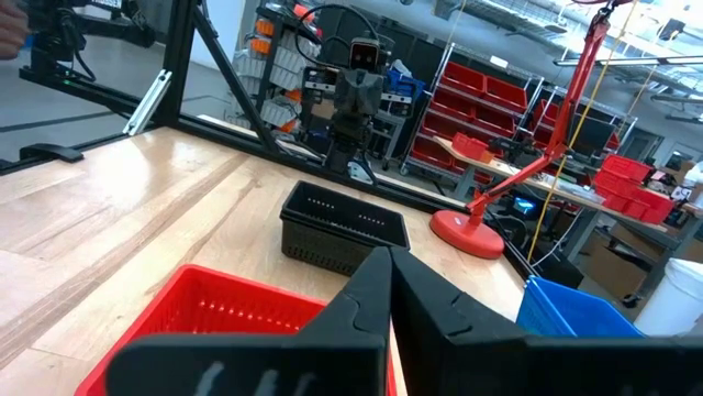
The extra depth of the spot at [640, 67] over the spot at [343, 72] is 3.69m.
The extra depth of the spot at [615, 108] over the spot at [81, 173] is 4.00m.
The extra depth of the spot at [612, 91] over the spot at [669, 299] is 1.86m.
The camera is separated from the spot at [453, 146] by 2.53m.
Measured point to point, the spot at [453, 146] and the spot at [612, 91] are 3.31m apart.
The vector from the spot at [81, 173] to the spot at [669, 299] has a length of 3.46m.
